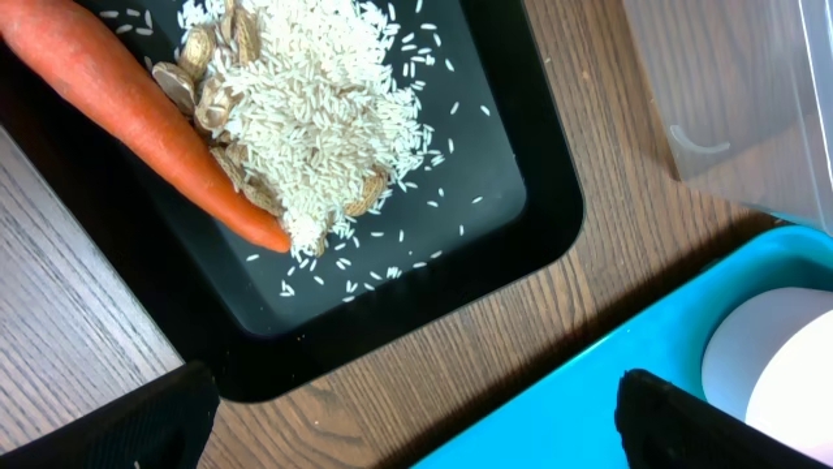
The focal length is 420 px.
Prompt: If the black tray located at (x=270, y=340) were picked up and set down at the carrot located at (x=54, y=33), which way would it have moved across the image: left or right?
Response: Left.

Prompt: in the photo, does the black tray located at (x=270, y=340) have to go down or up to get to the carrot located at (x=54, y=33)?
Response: Up.

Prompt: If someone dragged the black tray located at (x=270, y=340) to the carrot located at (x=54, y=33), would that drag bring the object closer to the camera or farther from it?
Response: Closer.

